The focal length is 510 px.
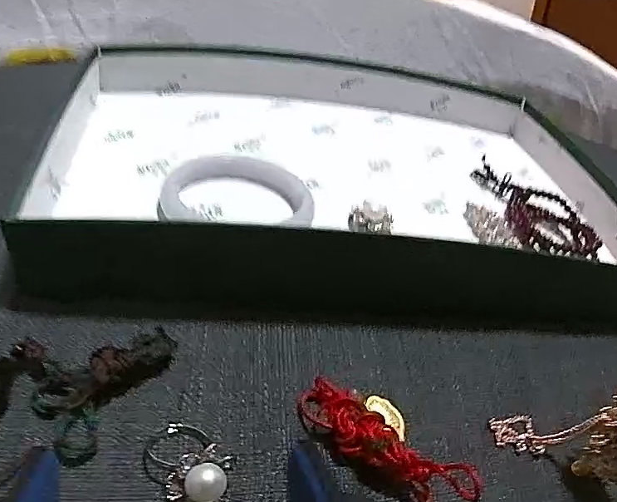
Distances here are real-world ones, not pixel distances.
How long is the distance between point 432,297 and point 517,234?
99 mm

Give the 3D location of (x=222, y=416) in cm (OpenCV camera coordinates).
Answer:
(-2.5, 5.0, 14.7)

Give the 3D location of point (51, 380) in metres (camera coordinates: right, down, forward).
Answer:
(-0.077, 0.039, 0.137)

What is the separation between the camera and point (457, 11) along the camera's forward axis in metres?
0.515

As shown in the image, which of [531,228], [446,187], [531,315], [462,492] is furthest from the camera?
[446,187]

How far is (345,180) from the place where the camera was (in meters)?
0.272

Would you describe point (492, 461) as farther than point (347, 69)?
No

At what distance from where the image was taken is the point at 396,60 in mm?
522

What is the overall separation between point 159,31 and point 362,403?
1.452 feet

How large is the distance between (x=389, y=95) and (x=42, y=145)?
24.9 cm

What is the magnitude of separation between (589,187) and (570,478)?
0.729 ft

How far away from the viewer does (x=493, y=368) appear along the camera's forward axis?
0.619ft

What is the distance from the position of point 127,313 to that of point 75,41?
0.400m

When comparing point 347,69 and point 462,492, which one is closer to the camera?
point 462,492

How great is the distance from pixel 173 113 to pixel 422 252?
19.5 centimetres

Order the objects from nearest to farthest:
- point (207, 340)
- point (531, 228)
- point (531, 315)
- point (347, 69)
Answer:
point (207, 340)
point (531, 315)
point (531, 228)
point (347, 69)

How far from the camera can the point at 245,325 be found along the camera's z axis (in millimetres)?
178

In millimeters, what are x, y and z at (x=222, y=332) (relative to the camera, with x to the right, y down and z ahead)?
(-29, 28, 173)

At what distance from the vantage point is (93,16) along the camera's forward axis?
17.55 inches

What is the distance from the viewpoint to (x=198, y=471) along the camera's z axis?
11.7cm

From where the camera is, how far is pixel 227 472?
132mm

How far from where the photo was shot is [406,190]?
0.278m
